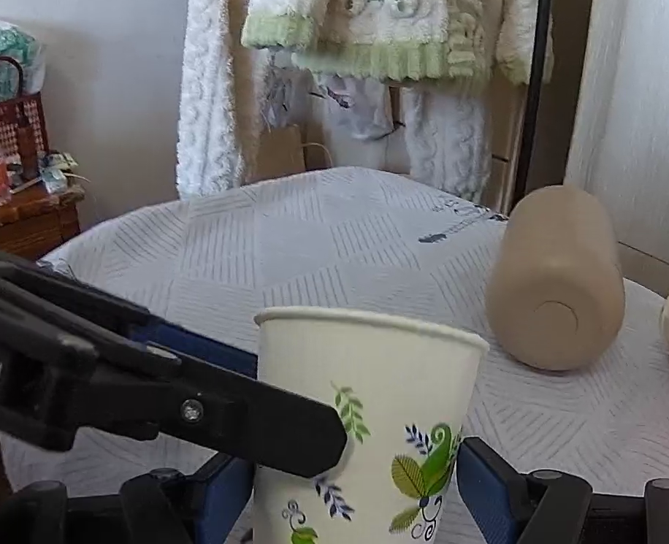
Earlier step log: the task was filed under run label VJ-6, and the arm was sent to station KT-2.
Quick one: depth of the surface at 391,105? Answer in inches.
=> It's 51.3 in away.
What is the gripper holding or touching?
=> A paper cup with a leaf pattern
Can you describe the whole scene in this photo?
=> A black gripper is in the foreground at a round table covered with a pale, line-patterned cloth, with a paper cup decorated with leaves between its jaws. A tan, rounded cylindrical object lies on its side on the right of the table. Behind it hang fluffy white garments with pale green trim, and a wooden piece of furniture with assorted items stands at the left.
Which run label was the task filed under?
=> The task was filed under run label VJ-6.
The beige cup near 558,288 is how far from the camera? Answer in inches.
=> About 9.8 in from the camera.
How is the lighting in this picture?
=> The scene is evenly lit with soft light, and the main objects are easy to see.
So how far away from us is the surface at 556,461 in this picture? Answer in inches.
=> That's 8.7 in.
Please tell me the depth of the surface at 264,434 as seen from the camera. Answer in inches.
=> Close to 4.2 in.
